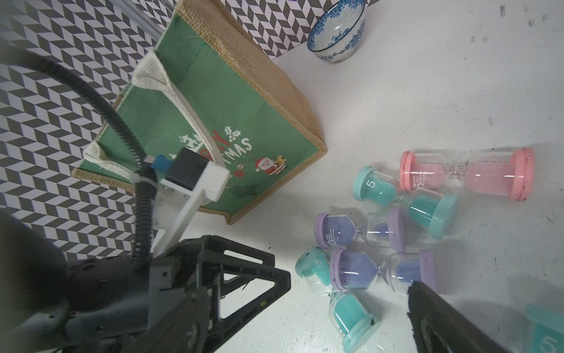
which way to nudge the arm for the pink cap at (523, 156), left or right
right
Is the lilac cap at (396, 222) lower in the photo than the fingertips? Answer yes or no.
no
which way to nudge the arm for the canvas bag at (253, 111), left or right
left
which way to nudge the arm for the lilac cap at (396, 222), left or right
right
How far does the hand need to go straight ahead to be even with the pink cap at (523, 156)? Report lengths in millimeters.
97
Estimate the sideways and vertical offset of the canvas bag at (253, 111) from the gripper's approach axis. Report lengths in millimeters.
58 left, 54 up
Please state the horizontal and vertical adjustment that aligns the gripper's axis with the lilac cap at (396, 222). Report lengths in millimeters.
101 right, 34 down
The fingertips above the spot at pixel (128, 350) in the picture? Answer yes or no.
yes
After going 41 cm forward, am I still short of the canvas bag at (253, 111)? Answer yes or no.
no
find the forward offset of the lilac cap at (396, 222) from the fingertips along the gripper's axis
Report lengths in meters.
0.102
